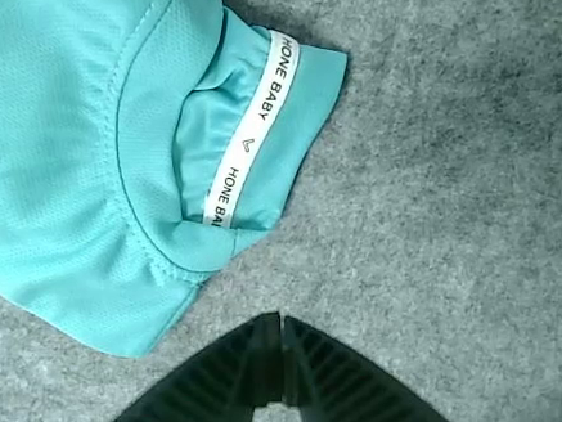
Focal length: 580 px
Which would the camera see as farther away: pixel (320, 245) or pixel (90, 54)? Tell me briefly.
My answer is pixel (320, 245).
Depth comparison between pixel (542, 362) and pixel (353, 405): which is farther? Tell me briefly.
It would be pixel (542, 362).
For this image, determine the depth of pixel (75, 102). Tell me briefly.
Approximately 19.1 cm.
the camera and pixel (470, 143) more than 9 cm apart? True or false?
true
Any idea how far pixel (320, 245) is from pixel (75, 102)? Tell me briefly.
Estimated: 9.6 cm.
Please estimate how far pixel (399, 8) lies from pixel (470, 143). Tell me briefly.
I'd say 5.2 cm.
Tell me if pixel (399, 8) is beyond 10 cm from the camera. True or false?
true
